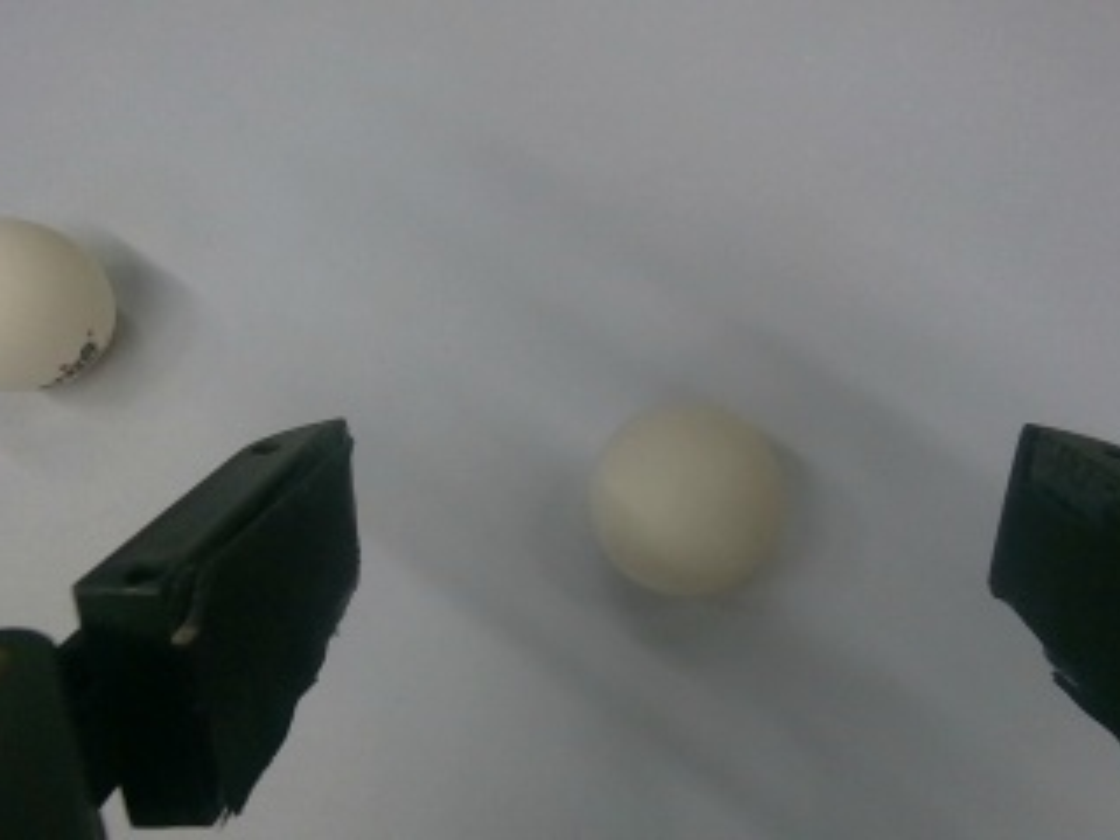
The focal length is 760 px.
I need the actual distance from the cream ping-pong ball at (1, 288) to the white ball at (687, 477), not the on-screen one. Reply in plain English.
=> A string stretched from the cream ping-pong ball at (1, 288) to the white ball at (687, 477) would measure 5.8 inches.
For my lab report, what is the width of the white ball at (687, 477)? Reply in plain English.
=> The width of the white ball at (687, 477) is 1.5 inches.
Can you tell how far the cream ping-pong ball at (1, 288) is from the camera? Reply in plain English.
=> The depth of the cream ping-pong ball at (1, 288) is 6.3 inches.
